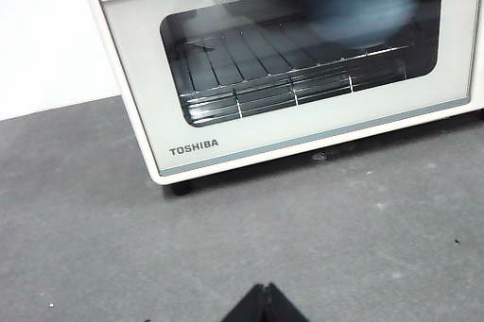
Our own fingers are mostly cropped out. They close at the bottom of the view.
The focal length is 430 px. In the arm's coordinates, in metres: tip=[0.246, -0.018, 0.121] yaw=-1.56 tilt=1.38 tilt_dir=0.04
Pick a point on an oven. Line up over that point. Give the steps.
Oven: at (313, 77)
Where the gripper would land: below the image
Offset right in the image ≈ 0.039 m
Offset up in the image ≈ 0.270 m
Image right, in the arm's axes = (cos(yaw), sin(yaw)) = (cos(-1.56), sin(-1.56)) = (0.011, -1.000)
Image up, in the arm's axes = (-sin(yaw), cos(yaw)) = (1.000, 0.011)
Move = offset right × image right + offset up × image up = 0.039 × (0.011, -1.000) + 0.270 × (1.000, 0.011) = (0.270, -0.036) m
Target = tip + move = (0.246, -0.018) + (0.270, -0.036) = (0.516, -0.054) m
Length of the move = √(0.270² + (-0.036)²) = 0.272 m
Lined up already (within 0.02 m)? 0.272 ≥ 0.02, so no
